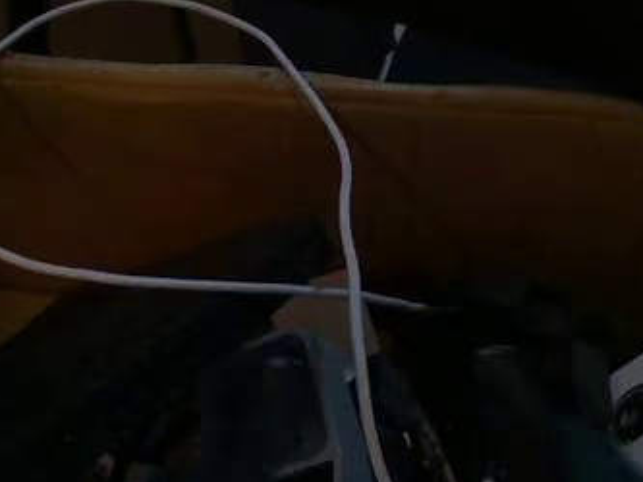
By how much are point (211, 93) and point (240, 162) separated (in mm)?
30

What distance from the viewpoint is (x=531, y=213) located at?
295 mm

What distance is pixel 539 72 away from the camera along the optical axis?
286 millimetres

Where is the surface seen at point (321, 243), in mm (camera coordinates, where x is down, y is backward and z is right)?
(1, -272, 0)

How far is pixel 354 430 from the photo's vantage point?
165mm

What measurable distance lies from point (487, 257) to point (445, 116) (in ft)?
0.23

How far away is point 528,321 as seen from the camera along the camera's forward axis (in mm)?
296

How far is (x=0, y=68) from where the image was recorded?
0.30m

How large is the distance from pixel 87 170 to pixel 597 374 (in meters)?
0.21

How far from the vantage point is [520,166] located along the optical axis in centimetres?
28.0

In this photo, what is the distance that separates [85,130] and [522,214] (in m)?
0.17

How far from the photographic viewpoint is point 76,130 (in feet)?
1.00

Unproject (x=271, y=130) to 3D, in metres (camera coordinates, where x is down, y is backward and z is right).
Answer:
(-0.040, -0.286, -0.018)

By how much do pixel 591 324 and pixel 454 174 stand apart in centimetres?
8.5

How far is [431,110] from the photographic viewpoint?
27.3cm

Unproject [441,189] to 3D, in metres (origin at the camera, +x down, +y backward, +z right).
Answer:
(-0.019, -0.295, 0.045)

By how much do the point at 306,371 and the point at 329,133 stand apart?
12.8 cm

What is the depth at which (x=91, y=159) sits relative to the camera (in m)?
0.31
